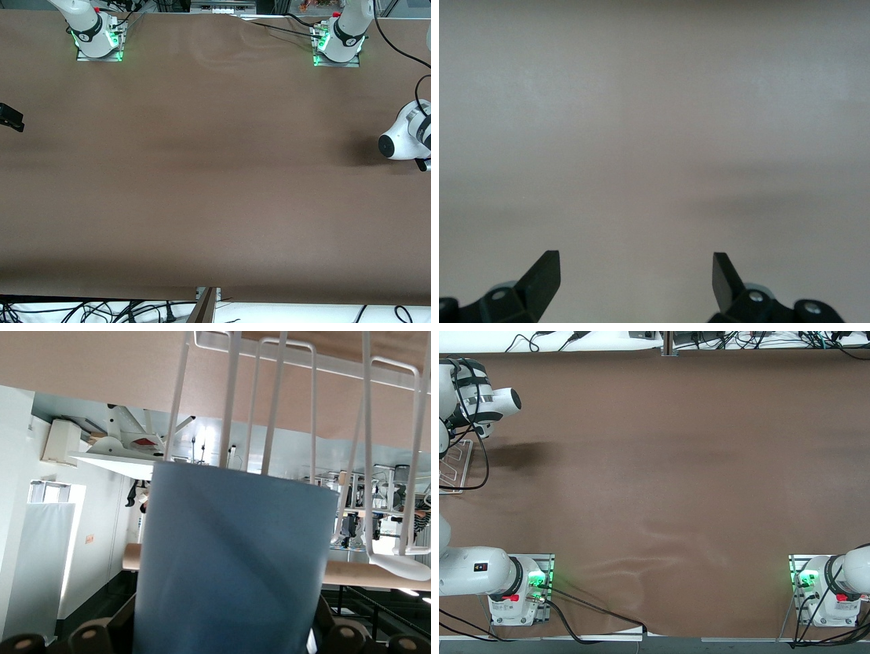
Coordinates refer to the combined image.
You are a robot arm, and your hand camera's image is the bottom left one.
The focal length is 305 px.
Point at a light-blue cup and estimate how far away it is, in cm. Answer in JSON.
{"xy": [231, 562], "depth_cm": 9.3}
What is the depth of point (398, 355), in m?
0.238
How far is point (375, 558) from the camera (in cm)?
14.6
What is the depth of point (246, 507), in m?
0.092
